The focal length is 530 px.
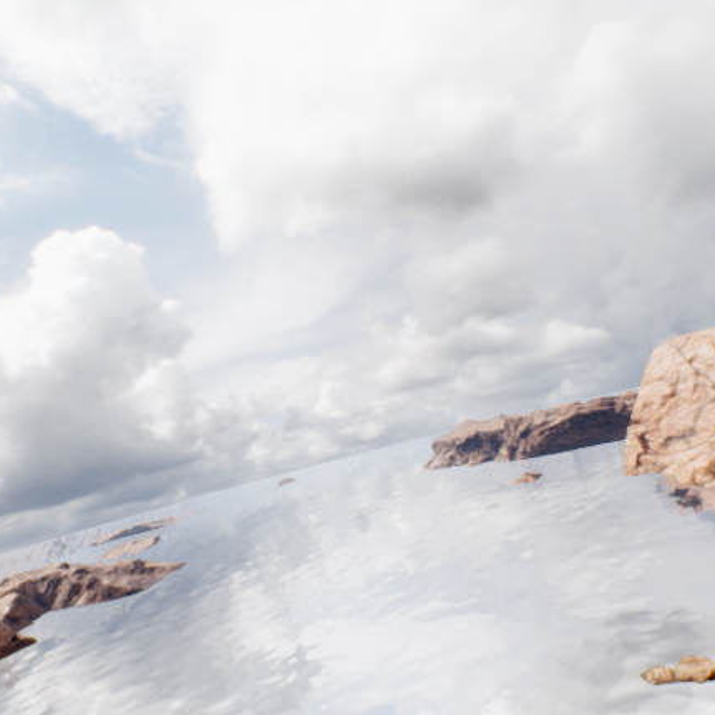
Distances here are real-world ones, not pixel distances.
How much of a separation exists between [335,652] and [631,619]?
3380cm

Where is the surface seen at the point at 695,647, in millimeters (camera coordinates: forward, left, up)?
(48901, -29960, -26466)

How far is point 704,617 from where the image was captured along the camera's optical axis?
5390 cm

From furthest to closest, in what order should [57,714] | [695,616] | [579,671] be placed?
[57,714], [695,616], [579,671]

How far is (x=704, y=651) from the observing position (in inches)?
1893

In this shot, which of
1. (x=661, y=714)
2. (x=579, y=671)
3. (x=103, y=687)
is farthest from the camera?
(x=103, y=687)

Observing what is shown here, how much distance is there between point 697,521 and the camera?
83.1 m

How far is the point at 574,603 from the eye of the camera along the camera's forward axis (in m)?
63.9

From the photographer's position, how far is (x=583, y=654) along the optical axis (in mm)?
51770

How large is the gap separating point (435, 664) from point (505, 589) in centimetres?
2077

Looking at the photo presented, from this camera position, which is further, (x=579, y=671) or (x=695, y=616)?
(x=695, y=616)

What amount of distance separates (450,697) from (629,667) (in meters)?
16.1

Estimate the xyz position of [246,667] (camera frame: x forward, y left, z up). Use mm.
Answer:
(66024, 15037, -41438)

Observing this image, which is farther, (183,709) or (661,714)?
(183,709)

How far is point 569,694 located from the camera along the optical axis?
45.6 metres

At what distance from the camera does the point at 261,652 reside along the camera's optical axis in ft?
230

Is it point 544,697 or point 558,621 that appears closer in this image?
point 544,697

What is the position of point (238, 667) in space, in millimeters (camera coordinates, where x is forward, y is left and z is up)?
(66560, 16288, -41838)

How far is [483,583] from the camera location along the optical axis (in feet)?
255

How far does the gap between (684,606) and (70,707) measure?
252ft

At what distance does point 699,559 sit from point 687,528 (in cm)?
1399

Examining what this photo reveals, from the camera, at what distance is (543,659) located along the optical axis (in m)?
52.3

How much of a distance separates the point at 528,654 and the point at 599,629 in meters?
8.25
